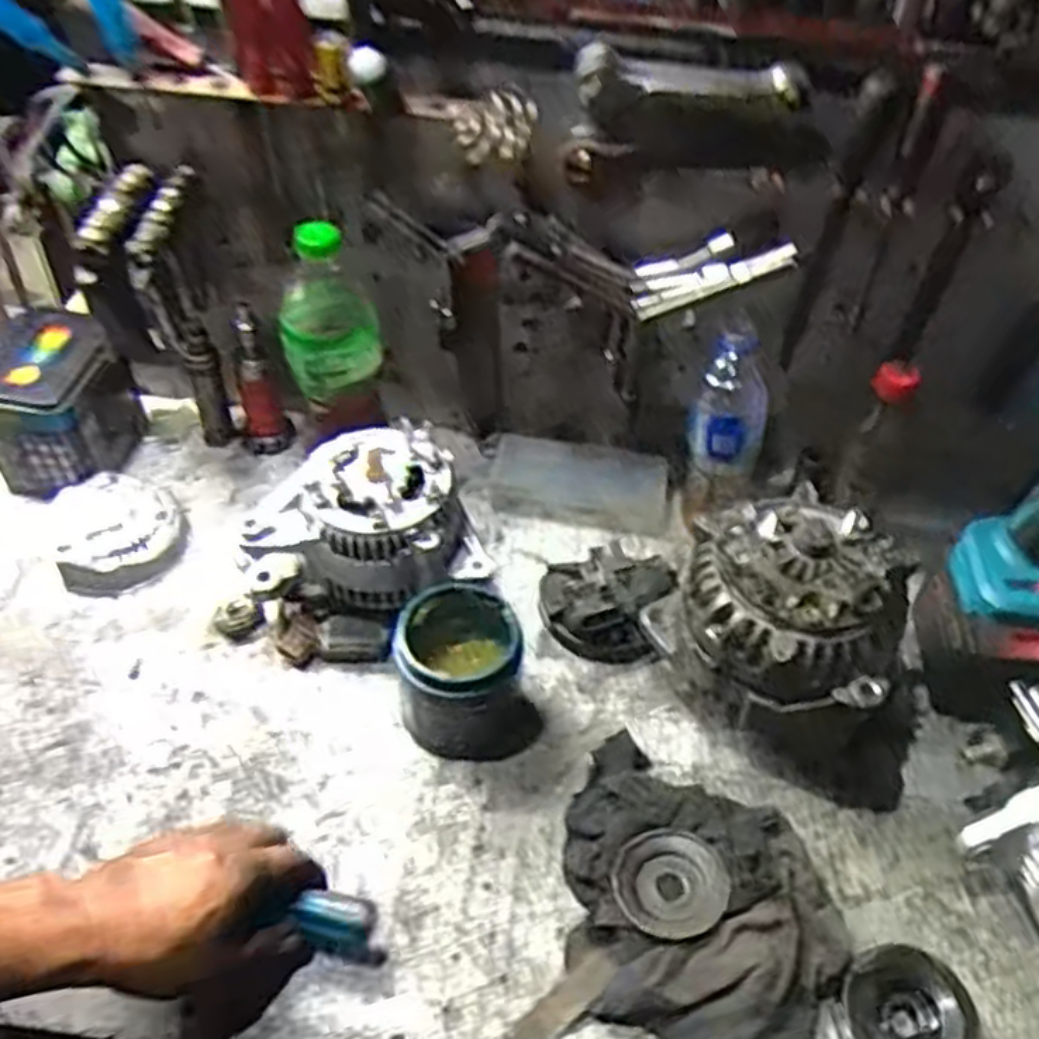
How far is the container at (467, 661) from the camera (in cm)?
73.2
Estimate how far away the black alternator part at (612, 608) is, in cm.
80.6
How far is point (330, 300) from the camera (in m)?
0.73
